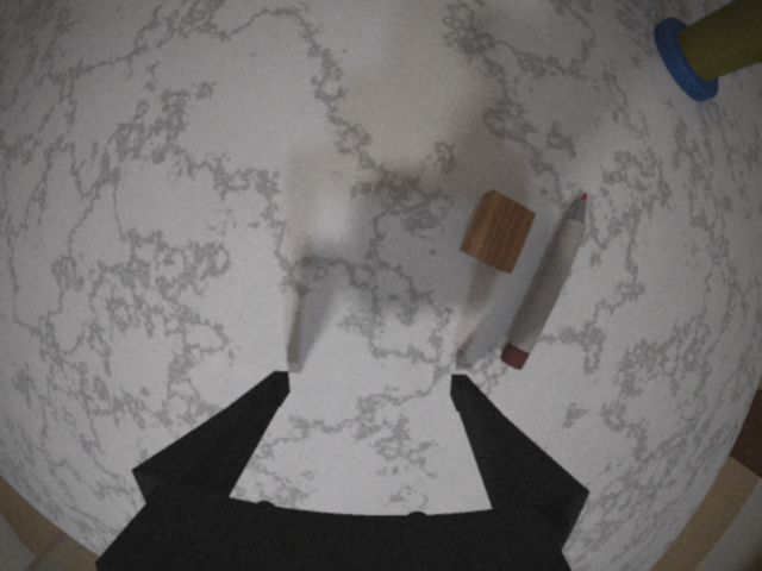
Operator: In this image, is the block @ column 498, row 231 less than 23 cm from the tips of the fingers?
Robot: yes
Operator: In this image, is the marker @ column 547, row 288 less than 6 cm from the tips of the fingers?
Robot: no
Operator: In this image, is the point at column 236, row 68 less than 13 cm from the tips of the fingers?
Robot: no
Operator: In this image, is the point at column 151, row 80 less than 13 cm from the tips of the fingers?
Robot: no
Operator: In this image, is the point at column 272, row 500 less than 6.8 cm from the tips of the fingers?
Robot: no
